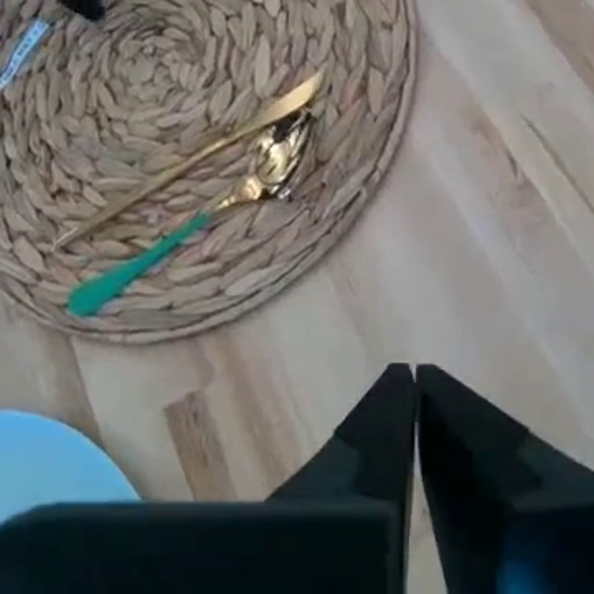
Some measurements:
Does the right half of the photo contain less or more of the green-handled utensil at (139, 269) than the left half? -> less
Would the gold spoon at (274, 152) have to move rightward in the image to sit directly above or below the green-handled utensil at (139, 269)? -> no
